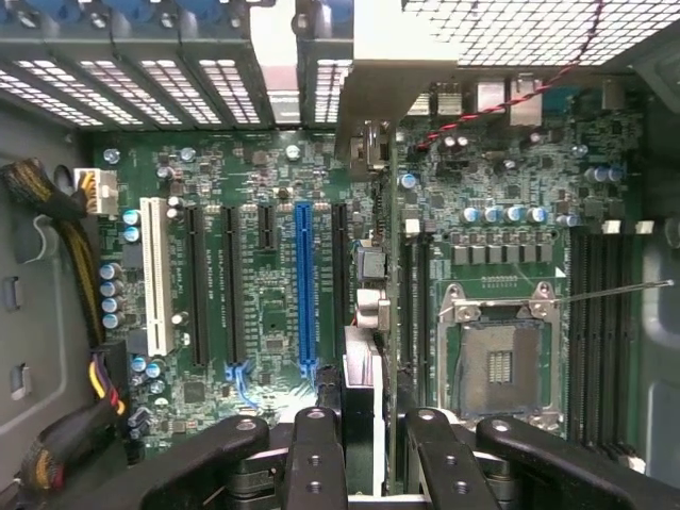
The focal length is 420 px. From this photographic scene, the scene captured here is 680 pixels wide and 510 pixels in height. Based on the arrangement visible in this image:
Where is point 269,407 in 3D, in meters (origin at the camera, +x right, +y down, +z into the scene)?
(-0.041, 0.089, 0.243)

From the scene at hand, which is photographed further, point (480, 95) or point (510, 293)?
point (510, 293)

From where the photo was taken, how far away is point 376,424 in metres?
0.119

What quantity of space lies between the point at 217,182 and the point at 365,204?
84 mm

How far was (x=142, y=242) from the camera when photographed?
0.230m

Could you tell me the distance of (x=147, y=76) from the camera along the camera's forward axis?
0.502ft

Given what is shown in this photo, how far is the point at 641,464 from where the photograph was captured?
244 mm

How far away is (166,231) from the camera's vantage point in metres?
0.231

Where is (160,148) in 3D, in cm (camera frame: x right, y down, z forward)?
(-10.0, -5.9, 23.2)

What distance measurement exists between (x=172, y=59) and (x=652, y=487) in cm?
17.0

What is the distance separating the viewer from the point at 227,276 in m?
0.237

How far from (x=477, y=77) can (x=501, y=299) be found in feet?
0.411

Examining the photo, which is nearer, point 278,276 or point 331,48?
point 331,48

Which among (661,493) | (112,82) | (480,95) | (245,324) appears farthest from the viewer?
(245,324)

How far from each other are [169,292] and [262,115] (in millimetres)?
109

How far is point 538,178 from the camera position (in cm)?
24.9

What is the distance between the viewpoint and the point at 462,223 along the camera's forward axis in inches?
9.69

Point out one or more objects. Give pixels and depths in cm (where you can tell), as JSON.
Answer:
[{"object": "computer case", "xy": [63, 318], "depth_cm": 20.9}, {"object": "motherboard", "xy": [265, 266], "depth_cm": 23.9}, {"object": "gpu", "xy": [365, 318]}]
